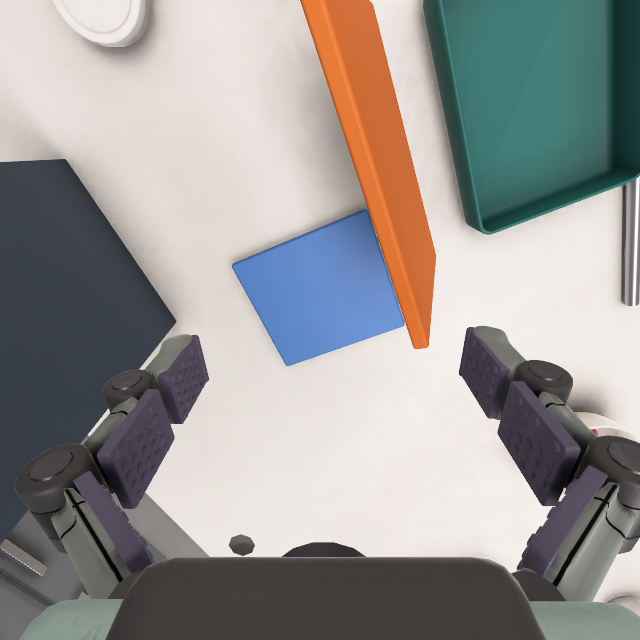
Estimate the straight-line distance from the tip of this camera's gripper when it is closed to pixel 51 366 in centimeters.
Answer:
18.7

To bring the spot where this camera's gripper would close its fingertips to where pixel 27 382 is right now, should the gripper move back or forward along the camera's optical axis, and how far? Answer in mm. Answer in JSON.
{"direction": "forward", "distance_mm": 53}

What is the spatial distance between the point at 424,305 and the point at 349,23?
141 millimetres

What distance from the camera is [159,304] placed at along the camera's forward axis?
338 millimetres

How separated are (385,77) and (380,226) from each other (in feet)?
0.385

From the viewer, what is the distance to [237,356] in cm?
38.0

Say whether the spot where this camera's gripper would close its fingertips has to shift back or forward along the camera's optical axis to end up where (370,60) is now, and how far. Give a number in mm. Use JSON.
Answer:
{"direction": "forward", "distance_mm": 36}

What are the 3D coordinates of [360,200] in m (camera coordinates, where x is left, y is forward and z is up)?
(-0.037, 0.304, 0.109)

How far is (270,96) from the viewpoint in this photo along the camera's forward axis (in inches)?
10.52

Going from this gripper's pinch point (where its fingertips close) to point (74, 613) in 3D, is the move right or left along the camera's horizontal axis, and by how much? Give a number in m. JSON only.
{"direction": "left", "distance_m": 0.036}

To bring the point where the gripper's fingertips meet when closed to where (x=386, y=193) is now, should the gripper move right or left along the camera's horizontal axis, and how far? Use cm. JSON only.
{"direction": "right", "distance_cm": 2.7}

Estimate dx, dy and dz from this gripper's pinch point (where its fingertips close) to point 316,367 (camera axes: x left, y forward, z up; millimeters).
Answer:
(9, 249, -41)

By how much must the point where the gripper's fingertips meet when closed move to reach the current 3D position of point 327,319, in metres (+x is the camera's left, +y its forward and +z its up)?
(-0.003, 0.212, 0.014)

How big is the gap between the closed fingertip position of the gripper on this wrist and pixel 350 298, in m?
0.206

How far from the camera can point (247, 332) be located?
36.6 cm

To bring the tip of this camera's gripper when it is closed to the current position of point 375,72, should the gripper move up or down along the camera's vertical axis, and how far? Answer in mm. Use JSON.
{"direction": "up", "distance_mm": 148}

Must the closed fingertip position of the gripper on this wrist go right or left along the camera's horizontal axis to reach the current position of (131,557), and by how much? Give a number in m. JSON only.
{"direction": "left", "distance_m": 0.040}

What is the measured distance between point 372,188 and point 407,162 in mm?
100

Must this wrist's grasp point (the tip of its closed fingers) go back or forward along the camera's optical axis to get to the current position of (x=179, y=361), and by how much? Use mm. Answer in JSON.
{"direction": "back", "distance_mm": 20}

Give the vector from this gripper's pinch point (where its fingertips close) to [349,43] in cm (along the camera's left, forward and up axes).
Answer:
(-0.8, 0.3, 13.1)
